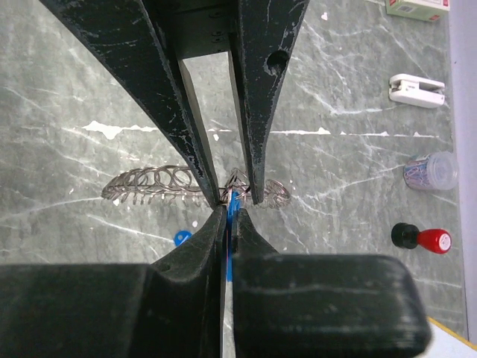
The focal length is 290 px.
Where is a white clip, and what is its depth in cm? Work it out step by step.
Location: (410, 89)
Endpoints: (414, 104), (420, 77)
Span in pixels = sqrt((420 - 414)^2 + (104 - 77)^2) = 28 px
Real span ≈ 4.3 cm
Depth = focal length * real span / span in pixels = 290 * 4.3 / 28 = 44.5 cm
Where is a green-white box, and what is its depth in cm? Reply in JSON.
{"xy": [433, 13], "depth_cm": 49.8}
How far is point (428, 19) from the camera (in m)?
0.512
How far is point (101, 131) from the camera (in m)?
0.329
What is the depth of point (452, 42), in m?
0.549
